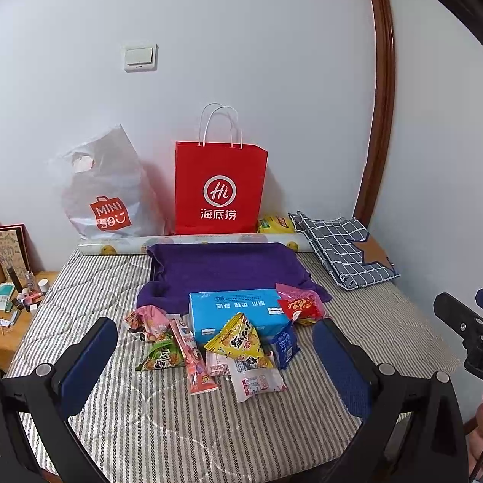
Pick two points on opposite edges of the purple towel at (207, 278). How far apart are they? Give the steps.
Real size ~ 33.8 cm
Edges: (150, 279), (310, 278)
Size in the image = sqrt((310 - 150)**2 + (279 - 278)**2) = 160 px
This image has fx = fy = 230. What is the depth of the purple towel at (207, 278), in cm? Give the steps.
Distance from the camera = focal length * real size / size in the image = 230 * 33.8 / 160 = 48.6 cm
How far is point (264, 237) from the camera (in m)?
0.622
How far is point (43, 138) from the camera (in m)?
0.503
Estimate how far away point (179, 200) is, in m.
0.588
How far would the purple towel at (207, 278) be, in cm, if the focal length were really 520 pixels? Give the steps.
Distance from the camera = focal length * real size / size in the image = 520 * 33.8 / 160 = 109.8 cm
